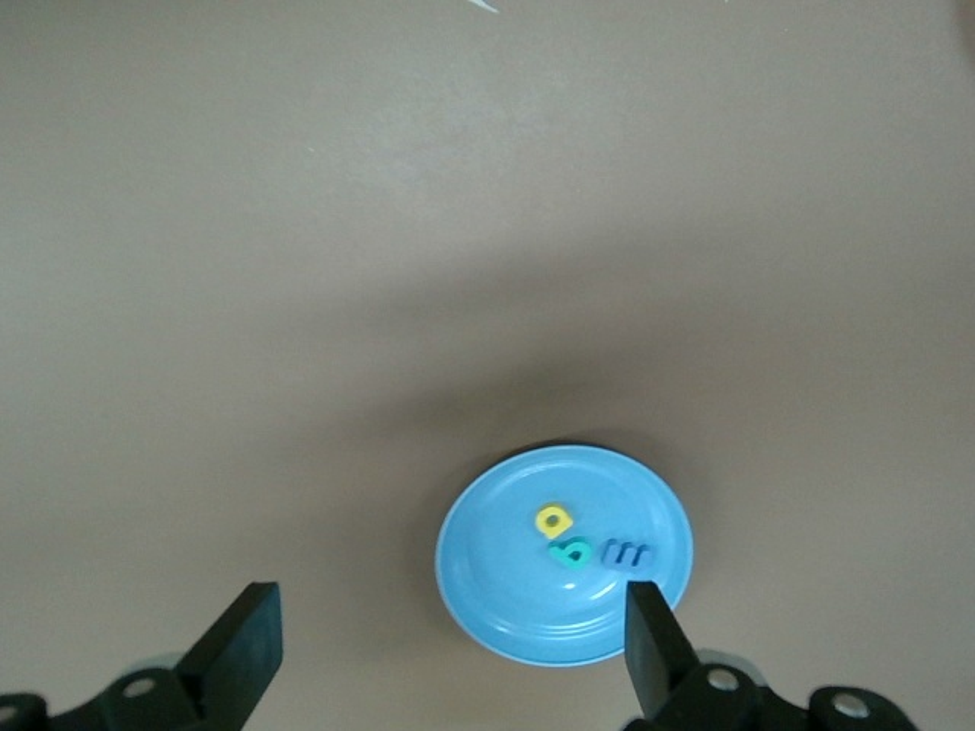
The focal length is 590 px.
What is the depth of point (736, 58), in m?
0.378
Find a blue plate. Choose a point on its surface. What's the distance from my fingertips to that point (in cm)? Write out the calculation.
Where the fingertips would meet: at (455, 595), depth ≈ 16.4 cm
Blue plate: at (546, 536), depth ≈ 47.0 cm
Ahead = object depth - fingertip depth = 47.0 - 16.4 = 30.6 cm
Right of the fingertips ≈ 5.3 cm
Down from the fingertips ≈ 6.9 cm
Distance = √(ahead² + right² + down²) = √(30.6² + 5.3² + 6.9²) = 31.8 cm
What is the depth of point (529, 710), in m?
0.525
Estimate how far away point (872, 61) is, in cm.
38.0
